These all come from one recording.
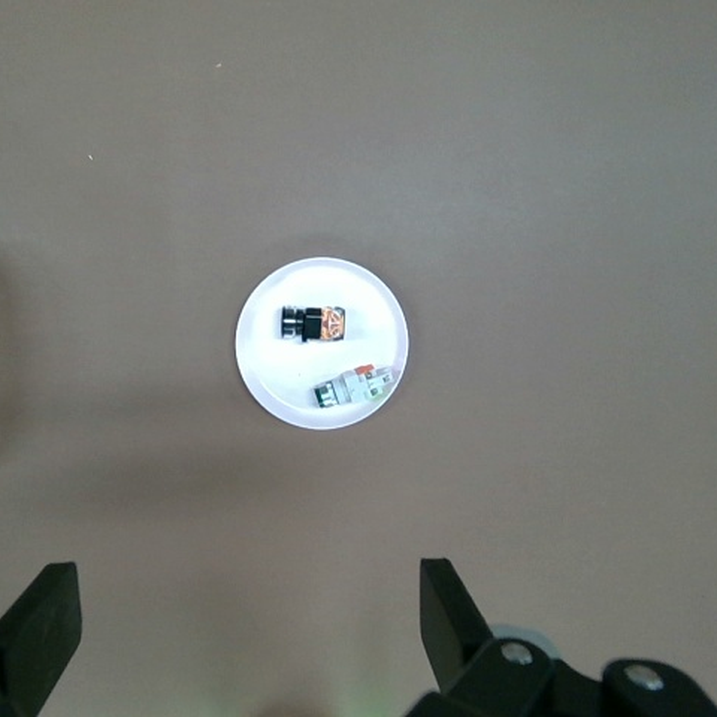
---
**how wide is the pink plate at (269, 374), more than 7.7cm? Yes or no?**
yes

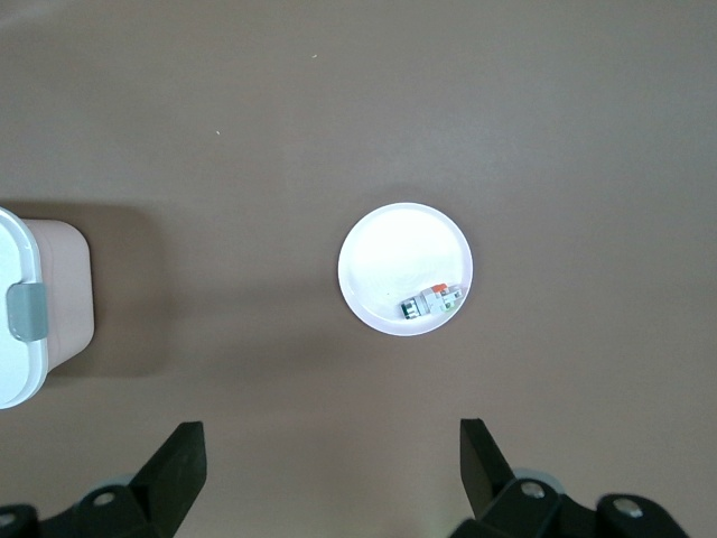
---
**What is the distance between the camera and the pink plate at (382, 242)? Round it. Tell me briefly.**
About 61cm.

